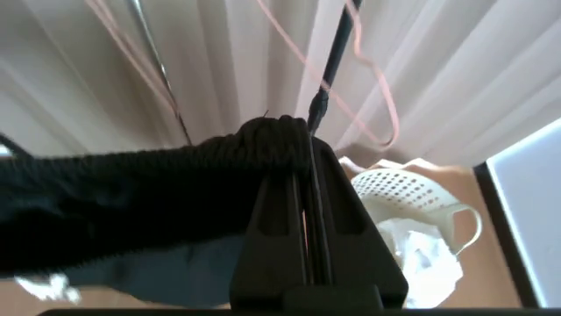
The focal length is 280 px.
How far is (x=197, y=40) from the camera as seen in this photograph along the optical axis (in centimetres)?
74.3

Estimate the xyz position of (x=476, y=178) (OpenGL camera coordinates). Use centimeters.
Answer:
(101.9, -11.0, -145.3)

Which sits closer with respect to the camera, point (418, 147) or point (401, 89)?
point (401, 89)

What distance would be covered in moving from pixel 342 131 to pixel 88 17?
34.02 inches

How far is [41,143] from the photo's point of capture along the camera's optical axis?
1.123 m

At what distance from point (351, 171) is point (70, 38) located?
118.1cm

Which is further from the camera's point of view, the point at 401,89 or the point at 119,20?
the point at 401,89

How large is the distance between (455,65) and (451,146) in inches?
23.01

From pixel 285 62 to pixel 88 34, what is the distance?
49.8 centimetres

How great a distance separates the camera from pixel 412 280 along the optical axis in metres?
0.909

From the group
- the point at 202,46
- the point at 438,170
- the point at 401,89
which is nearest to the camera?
the point at 202,46

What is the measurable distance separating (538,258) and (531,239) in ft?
0.249

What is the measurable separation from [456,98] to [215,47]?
79.4 cm

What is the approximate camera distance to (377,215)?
129.2 centimetres

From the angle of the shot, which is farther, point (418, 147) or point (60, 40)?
point (418, 147)

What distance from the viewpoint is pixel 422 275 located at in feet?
2.968

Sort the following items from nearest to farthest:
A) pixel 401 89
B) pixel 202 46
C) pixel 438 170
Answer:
pixel 202 46 < pixel 401 89 < pixel 438 170

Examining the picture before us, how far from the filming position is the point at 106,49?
74.4 cm

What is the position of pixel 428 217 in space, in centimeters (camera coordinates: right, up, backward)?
(60.0, -24.0, -113.3)

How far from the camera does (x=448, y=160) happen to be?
141.5cm

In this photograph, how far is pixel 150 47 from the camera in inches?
27.67

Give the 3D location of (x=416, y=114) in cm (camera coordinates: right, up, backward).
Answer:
(50.3, 15.4, -103.0)

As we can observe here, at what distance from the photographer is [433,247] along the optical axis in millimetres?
943
